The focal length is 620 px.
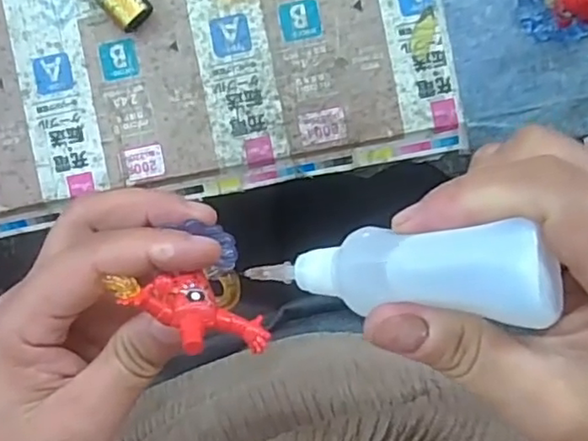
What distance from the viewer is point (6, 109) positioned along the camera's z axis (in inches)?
12.45

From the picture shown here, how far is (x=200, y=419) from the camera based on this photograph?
0.353 m

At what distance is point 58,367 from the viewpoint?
22.4cm

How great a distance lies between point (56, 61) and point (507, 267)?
0.819 ft

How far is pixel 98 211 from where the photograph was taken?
0.232m

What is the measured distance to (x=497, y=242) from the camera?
17.4cm

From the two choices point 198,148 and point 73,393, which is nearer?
point 73,393

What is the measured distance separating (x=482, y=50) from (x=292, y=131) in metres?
0.102

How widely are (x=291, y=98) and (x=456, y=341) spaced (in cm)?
17.0

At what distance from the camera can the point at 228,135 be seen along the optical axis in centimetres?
32.0

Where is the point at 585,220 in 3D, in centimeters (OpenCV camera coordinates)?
(7.5, 0.0, 17.0)

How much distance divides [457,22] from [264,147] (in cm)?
11.4

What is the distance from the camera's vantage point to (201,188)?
33.1 centimetres

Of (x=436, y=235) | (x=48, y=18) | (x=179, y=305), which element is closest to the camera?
(x=436, y=235)

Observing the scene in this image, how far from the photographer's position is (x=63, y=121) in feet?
1.041

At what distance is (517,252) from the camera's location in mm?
171

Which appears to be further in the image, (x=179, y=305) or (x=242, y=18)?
(x=242, y=18)

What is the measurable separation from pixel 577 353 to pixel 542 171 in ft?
0.190

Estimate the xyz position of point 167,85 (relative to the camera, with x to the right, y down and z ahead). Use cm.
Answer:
(-6.7, -7.1, 31.8)

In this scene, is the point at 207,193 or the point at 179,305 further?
the point at 207,193

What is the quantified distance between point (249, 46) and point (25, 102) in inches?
4.82

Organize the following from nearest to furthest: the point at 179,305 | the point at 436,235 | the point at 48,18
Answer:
the point at 436,235
the point at 179,305
the point at 48,18

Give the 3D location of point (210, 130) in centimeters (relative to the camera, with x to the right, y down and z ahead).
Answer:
(-4.5, -4.8, 32.0)
